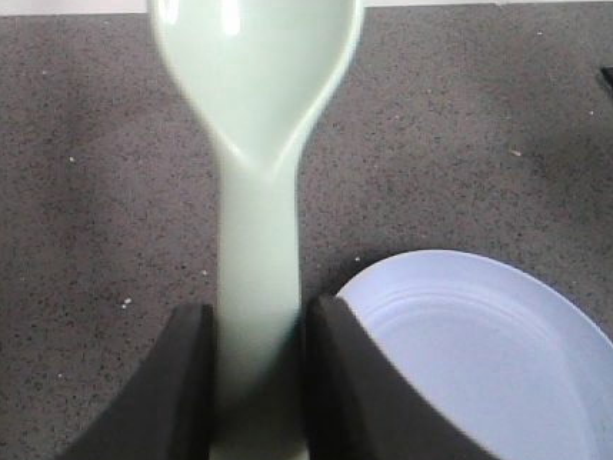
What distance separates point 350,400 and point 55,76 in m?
0.497

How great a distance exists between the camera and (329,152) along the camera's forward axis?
21.72 inches

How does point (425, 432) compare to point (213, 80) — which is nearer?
point (425, 432)

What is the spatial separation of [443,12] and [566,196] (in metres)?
0.227

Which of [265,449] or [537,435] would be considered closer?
[265,449]

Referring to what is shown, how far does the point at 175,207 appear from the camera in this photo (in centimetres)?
48.3

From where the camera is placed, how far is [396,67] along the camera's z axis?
63.0 cm

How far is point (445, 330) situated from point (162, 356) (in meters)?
0.403

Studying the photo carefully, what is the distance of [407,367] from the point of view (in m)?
0.455

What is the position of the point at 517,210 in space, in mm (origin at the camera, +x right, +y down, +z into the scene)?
(166, -16, 569)

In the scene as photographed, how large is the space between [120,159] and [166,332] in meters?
0.412

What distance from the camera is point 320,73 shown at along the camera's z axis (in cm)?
12.7

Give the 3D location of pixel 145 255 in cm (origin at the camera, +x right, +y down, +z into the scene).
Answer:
(-10.6, 1.7, 45.7)

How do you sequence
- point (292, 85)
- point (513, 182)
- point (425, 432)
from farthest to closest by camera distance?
point (513, 182) > point (292, 85) > point (425, 432)

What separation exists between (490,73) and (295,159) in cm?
57.9

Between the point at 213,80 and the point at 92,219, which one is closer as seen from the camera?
the point at 213,80

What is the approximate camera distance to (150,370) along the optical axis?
91 mm

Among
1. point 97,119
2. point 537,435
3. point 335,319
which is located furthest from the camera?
point 97,119

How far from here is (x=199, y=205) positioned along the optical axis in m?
0.490

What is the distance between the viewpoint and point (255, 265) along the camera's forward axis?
4.57 inches

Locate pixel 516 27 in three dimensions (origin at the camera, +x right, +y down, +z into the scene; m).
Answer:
(0.210, -0.204, 0.711)

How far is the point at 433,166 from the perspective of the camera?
573mm

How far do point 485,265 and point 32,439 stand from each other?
30.3 cm
